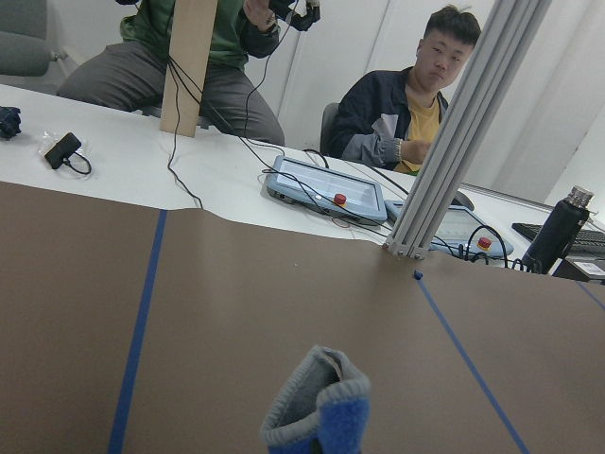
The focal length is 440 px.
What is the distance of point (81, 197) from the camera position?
613mm

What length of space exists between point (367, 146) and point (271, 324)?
1131 mm

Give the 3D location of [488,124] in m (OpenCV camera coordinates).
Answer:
(0.265, -0.151, 0.630)

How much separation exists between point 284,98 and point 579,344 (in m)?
2.061

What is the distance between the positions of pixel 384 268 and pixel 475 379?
0.218 m

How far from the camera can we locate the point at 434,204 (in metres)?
0.692

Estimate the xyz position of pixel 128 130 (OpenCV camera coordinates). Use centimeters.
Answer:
(-44.6, -25.4, 112.1)

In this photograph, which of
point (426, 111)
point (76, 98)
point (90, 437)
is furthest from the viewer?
point (426, 111)

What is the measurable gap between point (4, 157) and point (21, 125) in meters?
0.172

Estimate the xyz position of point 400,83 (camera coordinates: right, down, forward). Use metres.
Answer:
(0.362, -0.543, 1.637)

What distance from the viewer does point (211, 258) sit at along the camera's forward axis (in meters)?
0.582

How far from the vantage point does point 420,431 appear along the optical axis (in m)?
0.439

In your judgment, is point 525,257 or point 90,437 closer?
point 90,437

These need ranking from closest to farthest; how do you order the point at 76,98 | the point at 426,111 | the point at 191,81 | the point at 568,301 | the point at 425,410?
the point at 425,410 < the point at 568,301 < the point at 191,81 < the point at 76,98 < the point at 426,111

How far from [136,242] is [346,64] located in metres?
2.105

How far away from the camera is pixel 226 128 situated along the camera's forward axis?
1.418 meters

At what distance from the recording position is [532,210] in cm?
155.1

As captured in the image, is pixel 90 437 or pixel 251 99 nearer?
pixel 90 437

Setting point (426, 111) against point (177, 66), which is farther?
point (426, 111)

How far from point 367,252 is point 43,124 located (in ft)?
2.652

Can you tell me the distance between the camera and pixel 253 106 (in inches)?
56.61

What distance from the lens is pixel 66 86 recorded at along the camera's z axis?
4.053ft

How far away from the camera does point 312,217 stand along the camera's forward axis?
1010 mm
